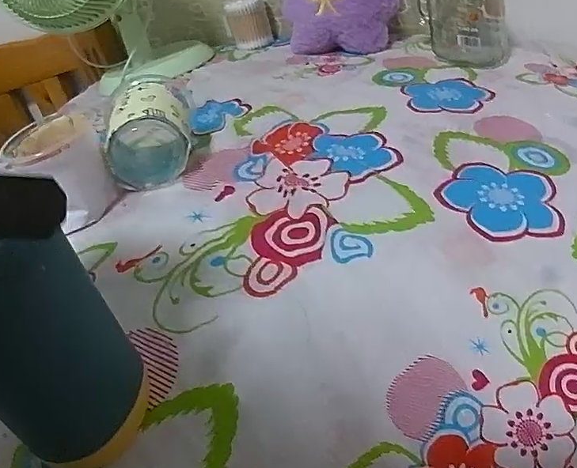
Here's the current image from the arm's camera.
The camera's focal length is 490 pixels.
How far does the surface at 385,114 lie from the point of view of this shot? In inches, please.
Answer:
15.5 in
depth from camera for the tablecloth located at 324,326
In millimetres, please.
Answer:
216 mm
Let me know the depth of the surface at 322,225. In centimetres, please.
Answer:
27.9 cm
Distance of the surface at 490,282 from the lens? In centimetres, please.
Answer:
22.1 cm
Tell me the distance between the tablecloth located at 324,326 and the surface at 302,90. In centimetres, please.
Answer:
31.5 cm
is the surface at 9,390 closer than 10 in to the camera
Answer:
yes
